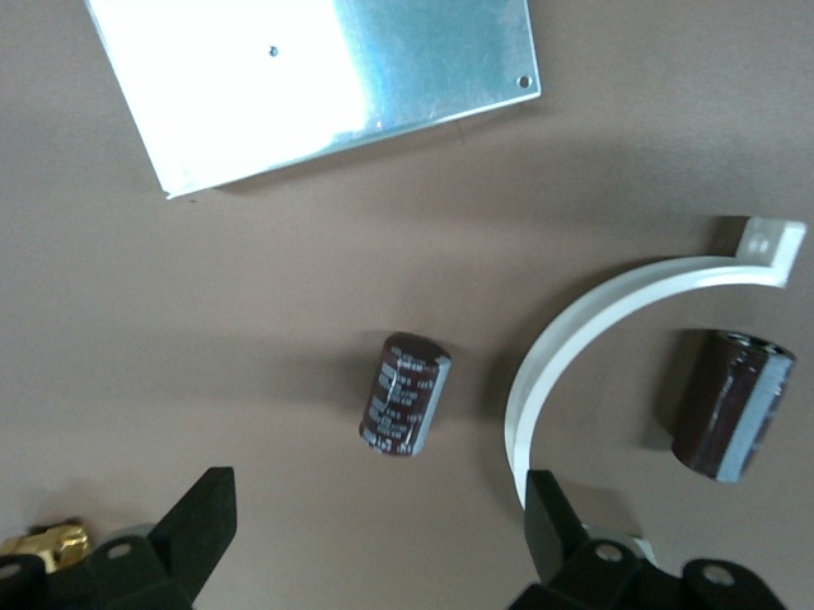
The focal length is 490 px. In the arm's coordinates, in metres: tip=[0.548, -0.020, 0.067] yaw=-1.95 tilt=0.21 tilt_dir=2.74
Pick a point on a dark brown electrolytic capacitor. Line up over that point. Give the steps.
Dark brown electrolytic capacitor: pixel (413, 367)
Where the gripper would land: (386, 425)
Error right in the image: about 0.012 m
Error up in the image: about 0.026 m
Image right, in the arm's axes = (cos(yaw), sin(yaw)) = (cos(-1.95), sin(-1.95)) = (-0.370, -0.929)
Image up, in the arm's axes = (-sin(yaw), cos(yaw)) = (0.929, -0.370)
Move = error right * image right + error up * image up = 0.012 * (-0.370, -0.929) + 0.026 * (0.929, -0.370) = (0.020, -0.021) m
Goal = tip + move = (0.548, -0.020) + (0.020, -0.021) = (0.568, -0.041) m
Length of the move = sqrt(0.020^2 + (-0.021)^2) = 0.029 m
Lined up before moving (within 0.02 m)? 0.029 >= 0.02, so no
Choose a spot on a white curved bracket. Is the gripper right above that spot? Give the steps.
White curved bracket: pixel (765, 257)
Where the gripper would land: (386, 425)
Error right in the image: about 0.151 m
Error up in the image: about 0.068 m
Image right, in the arm's axes = (cos(yaw), sin(yaw)) = (cos(-1.95), sin(-1.95)) = (-0.370, -0.929)
Image up, in the arm's axes = (-sin(yaw), cos(yaw)) = (0.929, -0.370)
Move = error right * image right + error up * image up = 0.151 * (-0.370, -0.929) + 0.068 * (0.929, -0.370) = (0.007, -0.165) m
Goal = tip + move = (0.548, -0.020) + (0.007, -0.165) = (0.555, -0.185) m
Length of the move = sqrt(0.007^2 + (-0.165)^2) = 0.165 m
Lined up (within 0.02 m)? 0.165 >= 0.02, so no
